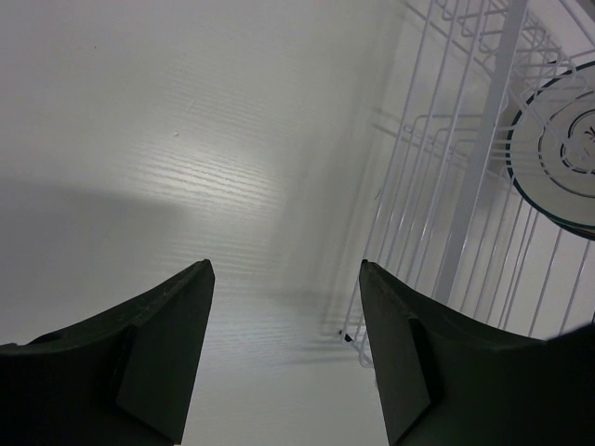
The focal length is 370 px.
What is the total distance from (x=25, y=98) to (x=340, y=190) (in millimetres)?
217

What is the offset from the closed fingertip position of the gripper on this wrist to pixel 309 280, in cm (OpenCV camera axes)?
(1.3, 2.9, 15.6)

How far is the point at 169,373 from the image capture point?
3.97 inches

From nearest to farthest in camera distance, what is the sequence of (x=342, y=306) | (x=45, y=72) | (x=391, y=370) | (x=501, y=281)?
(x=391, y=370)
(x=45, y=72)
(x=342, y=306)
(x=501, y=281)

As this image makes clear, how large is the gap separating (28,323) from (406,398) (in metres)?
0.213

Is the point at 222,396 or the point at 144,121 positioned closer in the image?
the point at 144,121

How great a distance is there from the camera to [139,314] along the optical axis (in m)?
0.089

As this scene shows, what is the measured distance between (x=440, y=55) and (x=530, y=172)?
0.171 meters

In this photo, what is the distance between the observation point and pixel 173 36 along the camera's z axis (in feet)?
0.721

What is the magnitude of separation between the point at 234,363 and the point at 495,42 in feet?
1.360

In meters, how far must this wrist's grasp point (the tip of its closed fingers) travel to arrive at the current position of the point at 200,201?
0.118

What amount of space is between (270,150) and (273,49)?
7.0 centimetres

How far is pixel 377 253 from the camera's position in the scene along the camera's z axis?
1.128 feet

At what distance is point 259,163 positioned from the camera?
263 mm

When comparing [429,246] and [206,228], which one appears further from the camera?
[429,246]

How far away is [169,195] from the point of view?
0.766 ft

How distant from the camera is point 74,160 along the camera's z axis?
0.203 metres

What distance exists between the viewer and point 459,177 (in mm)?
393

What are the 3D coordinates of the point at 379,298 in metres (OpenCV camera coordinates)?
(0.025, 0.023, 0.114)

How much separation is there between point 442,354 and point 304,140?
234 millimetres

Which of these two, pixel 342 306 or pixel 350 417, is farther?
pixel 350 417

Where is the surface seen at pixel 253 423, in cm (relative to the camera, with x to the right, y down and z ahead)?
(-3.9, 16.4, 29.7)

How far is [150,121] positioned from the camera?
220 mm

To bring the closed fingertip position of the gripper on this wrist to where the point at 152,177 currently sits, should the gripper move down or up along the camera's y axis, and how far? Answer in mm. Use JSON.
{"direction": "up", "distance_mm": 47}

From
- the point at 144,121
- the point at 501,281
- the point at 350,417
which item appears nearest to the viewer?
the point at 144,121

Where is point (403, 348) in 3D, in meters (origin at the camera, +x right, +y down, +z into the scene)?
(0.025, 0.030, 0.088)

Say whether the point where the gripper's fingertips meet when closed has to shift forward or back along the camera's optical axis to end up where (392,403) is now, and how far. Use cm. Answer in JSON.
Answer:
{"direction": "back", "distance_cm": 4.9}
